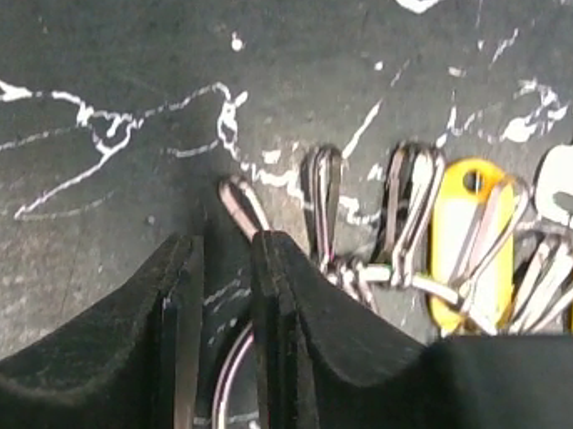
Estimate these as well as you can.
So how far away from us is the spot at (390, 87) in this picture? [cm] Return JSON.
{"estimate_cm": 18.1}
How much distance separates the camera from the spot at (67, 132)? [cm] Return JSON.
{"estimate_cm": 17.0}
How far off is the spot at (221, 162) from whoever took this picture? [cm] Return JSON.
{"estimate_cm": 17.6}
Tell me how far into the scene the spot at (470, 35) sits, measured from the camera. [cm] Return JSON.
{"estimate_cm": 18.3}
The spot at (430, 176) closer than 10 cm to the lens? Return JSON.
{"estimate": false}
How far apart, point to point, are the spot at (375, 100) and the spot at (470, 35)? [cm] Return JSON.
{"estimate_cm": 3.3}
